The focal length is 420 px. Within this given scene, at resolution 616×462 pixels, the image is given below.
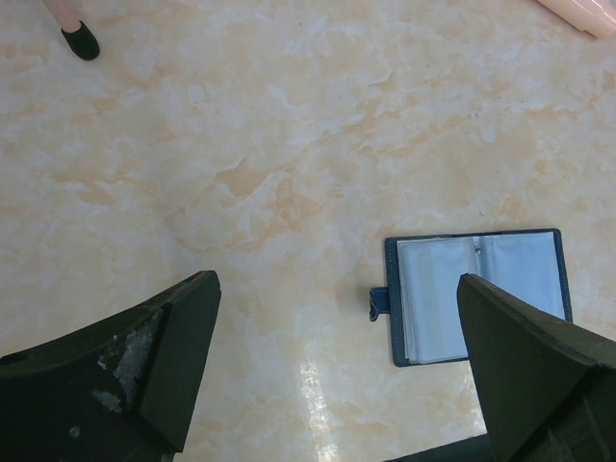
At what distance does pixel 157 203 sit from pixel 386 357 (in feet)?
0.719

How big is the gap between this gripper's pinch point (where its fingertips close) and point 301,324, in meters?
0.190

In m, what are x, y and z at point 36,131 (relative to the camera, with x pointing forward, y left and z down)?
(0.335, 0.211, -0.078)

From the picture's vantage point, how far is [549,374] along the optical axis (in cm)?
8.1

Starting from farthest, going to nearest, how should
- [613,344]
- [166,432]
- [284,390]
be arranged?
[284,390] > [166,432] > [613,344]

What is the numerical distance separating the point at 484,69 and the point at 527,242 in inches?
6.25

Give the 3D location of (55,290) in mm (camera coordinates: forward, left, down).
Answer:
(324, 190, 45)

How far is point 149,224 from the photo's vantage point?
0.333 meters

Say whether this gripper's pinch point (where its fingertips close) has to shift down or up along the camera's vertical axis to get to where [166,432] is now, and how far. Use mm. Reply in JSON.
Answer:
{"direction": "down", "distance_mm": 32}

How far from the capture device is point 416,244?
0.334m

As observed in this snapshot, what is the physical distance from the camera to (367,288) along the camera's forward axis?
1.103 feet

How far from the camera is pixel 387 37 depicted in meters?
0.361

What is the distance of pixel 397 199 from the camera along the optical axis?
13.61 inches

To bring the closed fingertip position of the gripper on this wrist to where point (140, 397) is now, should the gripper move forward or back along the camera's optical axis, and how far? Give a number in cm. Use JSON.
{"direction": "back", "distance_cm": 5.5}

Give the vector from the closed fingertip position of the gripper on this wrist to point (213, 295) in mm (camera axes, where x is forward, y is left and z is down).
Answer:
(-1, 43, 3)

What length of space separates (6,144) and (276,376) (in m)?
0.275

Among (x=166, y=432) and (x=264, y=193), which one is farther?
(x=264, y=193)

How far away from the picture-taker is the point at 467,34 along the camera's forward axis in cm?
36.6

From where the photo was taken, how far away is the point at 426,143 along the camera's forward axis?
1.157 feet

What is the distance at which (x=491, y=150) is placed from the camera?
355 millimetres

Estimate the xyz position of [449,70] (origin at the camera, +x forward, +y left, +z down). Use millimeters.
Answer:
(361, -126, -143)

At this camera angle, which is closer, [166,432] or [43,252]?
[166,432]

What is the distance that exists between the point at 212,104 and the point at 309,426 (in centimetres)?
26.9

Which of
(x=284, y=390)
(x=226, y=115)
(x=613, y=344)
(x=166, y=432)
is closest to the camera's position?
(x=613, y=344)

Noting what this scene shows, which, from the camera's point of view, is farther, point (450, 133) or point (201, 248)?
point (450, 133)

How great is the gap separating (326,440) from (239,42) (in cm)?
33.1

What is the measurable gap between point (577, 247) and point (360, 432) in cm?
24.4
